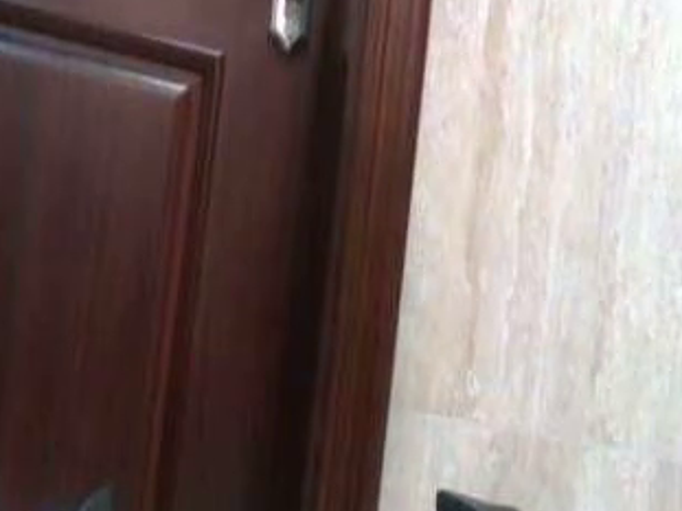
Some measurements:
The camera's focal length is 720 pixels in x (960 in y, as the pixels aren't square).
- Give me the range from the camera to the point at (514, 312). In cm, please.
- 80.3 cm
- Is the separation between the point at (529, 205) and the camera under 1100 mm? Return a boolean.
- true
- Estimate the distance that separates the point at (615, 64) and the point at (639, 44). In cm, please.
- 3.7 cm
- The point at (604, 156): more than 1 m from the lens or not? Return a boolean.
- false
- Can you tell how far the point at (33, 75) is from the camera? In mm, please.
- 730 mm
